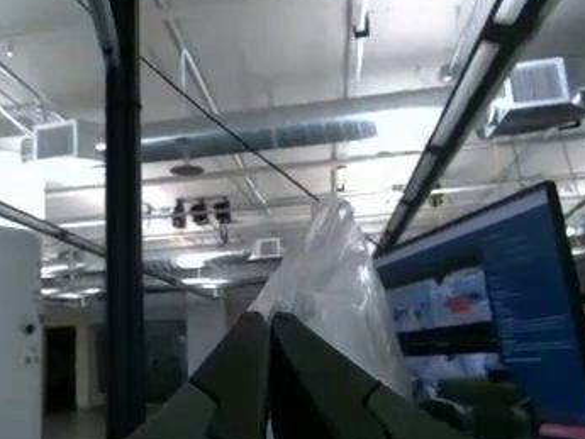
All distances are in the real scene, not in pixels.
range point (x=326, y=112) to point (x=256, y=29): 0.7 m.
depth to point (x=16, y=160): 4.1 m.
point (x=326, y=112) z-depth: 3.7 m.
which farther point (x=250, y=319) vs point (x=155, y=83): Point (x=155, y=83).
front-most of point (x=234, y=433), point (x=424, y=53): Point (x=234, y=433).
sensor-to-point (x=256, y=29) distance: 3.3 m.
measured distance point (x=250, y=319) to point (x=16, y=160): 4.5 m.
